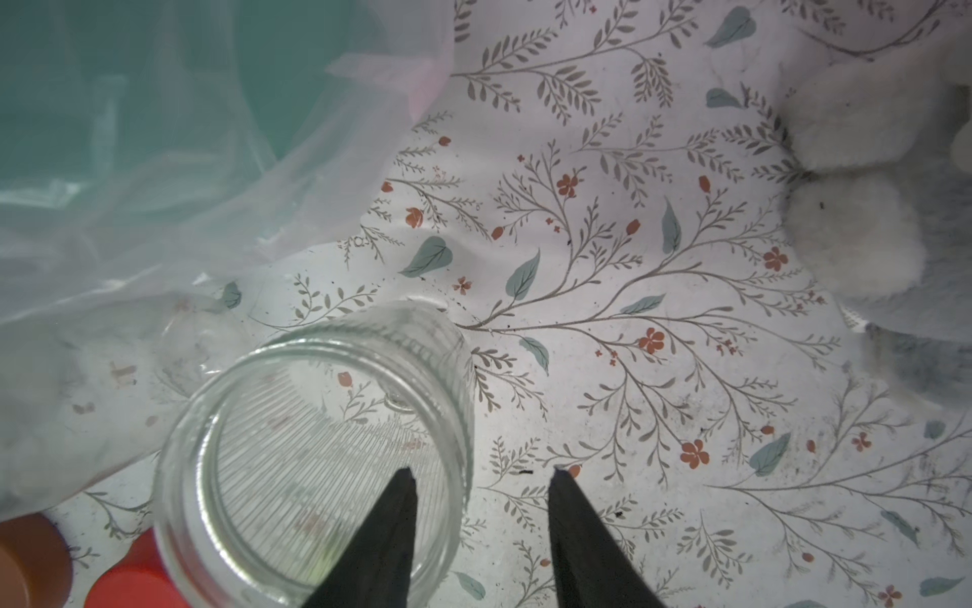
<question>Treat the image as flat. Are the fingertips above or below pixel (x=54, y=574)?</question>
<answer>above</answer>
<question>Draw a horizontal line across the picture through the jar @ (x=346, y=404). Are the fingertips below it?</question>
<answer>yes</answer>
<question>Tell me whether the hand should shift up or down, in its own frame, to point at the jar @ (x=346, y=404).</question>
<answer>down</answer>
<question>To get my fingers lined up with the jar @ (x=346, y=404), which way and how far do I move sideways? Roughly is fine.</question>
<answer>left 88 millimeters</answer>
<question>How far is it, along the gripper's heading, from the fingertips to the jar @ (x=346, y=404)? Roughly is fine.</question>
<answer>approximately 102 millimeters</answer>
